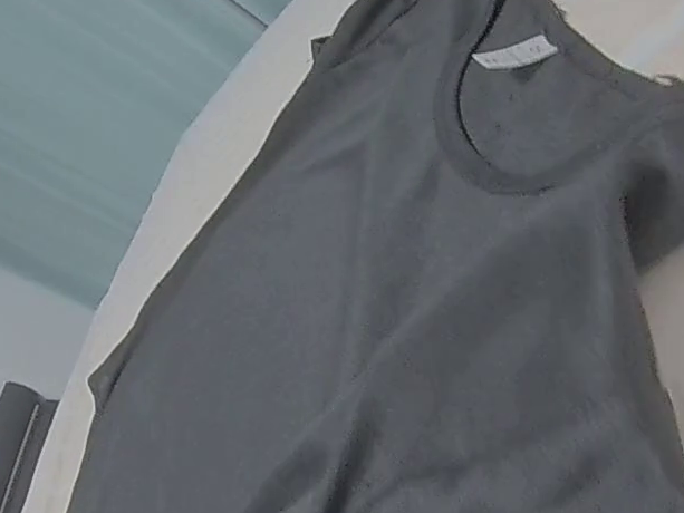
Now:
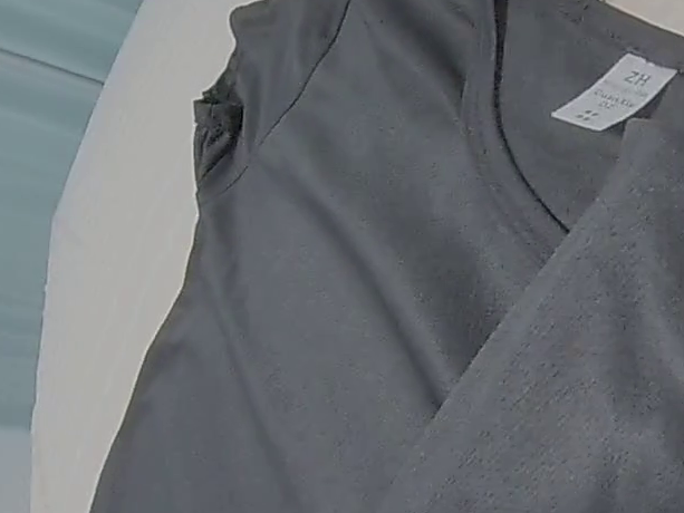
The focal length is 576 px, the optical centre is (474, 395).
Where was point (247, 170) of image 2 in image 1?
[318, 154]
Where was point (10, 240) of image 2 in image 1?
[136, 136]
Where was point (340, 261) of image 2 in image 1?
[343, 259]
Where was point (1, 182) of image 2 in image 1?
[144, 82]
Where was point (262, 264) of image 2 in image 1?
[296, 240]
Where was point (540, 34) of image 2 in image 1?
[551, 113]
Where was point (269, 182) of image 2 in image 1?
[327, 171]
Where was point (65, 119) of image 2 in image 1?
[219, 45]
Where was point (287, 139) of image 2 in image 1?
[353, 140]
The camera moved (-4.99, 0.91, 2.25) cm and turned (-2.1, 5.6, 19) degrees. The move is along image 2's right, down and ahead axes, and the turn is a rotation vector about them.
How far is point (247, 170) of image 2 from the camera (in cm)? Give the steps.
In image 1: (318, 154)
Lens distortion: too large to triangulate
Depth by eye ≈ 30.9 cm
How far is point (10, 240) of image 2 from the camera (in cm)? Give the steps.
In image 1: (136, 136)
Lens distortion: too large to triangulate
Depth by eye ≈ 148.9 cm
